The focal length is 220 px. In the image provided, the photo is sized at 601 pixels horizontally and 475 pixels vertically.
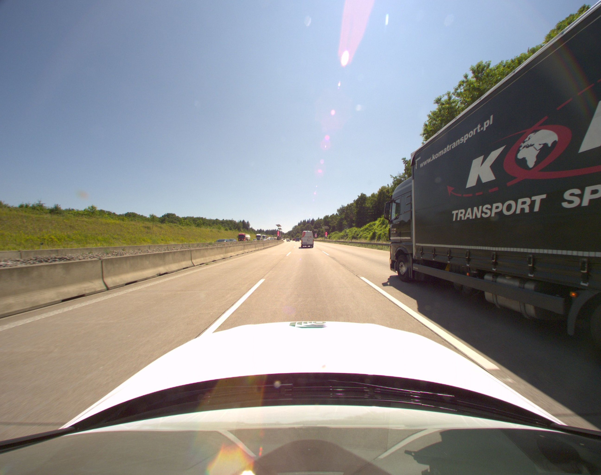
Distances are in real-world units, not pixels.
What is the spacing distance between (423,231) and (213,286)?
264 inches

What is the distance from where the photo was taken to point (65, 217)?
36.2 metres

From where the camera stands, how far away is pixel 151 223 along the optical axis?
55.3 m

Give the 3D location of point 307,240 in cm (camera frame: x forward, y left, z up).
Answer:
(3424, -36, -62)

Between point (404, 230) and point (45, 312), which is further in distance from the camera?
point (404, 230)

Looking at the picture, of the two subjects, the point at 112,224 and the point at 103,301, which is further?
the point at 112,224

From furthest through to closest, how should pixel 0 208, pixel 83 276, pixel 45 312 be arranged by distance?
pixel 0 208
pixel 83 276
pixel 45 312

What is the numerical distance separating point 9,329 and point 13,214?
126ft

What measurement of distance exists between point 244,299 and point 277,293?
3.03ft

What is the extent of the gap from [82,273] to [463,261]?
994cm

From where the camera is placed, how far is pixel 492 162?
12.5 feet

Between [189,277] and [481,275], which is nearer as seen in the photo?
[481,275]

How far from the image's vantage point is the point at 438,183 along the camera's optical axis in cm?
533

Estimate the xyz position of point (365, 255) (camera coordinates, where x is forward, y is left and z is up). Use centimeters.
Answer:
(1862, -505, -159)

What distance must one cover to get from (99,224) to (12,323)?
4521 centimetres

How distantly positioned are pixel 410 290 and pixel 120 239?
46562mm

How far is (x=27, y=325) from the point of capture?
4.27m

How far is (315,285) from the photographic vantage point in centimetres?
729

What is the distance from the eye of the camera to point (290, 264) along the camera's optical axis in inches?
524

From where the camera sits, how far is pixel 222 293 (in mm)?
6417

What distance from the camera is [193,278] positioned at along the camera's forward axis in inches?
363

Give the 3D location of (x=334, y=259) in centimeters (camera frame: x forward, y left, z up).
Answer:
(1563, -209, -162)

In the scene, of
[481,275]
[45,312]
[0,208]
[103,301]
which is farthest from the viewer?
[0,208]
